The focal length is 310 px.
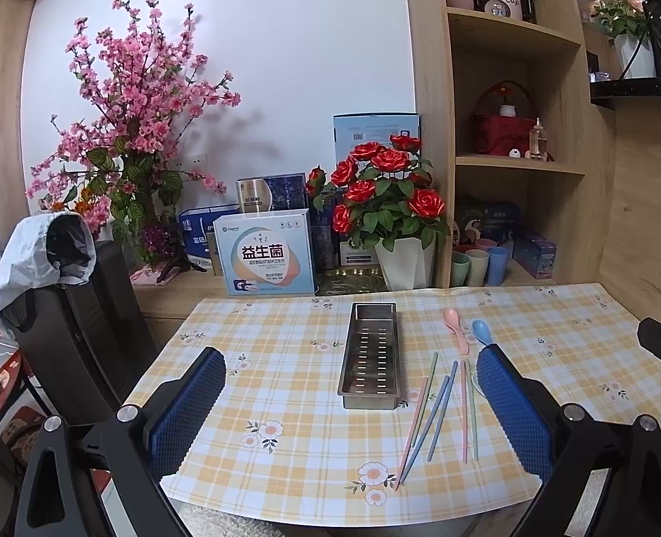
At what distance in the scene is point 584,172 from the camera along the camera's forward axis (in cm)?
60.2

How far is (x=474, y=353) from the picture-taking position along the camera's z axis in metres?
0.551

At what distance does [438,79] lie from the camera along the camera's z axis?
0.622 metres

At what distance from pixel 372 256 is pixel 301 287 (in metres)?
0.280

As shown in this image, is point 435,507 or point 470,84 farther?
point 470,84

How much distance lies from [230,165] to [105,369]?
0.801 m

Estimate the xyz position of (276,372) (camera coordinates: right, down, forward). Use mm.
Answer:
(-104, 197, 561)

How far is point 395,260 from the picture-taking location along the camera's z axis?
765mm

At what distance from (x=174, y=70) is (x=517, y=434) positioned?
3.686 ft

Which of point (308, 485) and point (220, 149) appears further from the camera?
point (220, 149)

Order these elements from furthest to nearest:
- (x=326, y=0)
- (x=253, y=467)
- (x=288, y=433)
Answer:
(x=326, y=0) > (x=288, y=433) > (x=253, y=467)

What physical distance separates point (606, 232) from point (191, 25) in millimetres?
1601

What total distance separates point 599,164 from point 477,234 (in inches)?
18.10

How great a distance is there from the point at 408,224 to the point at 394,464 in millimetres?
487

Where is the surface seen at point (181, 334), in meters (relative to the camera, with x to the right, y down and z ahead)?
(-0.363, 0.162, 0.686)

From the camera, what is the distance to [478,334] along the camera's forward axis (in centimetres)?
58.7

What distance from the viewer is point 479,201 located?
0.928 metres

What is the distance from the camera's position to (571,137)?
2.070 feet

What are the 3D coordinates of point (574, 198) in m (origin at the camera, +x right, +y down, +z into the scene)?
(0.695, -0.195, 0.671)

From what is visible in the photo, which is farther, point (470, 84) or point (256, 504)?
point (470, 84)

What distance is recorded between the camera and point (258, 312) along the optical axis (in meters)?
0.769

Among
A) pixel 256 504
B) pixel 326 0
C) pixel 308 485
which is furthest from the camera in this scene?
pixel 326 0

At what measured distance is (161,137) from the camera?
619 mm
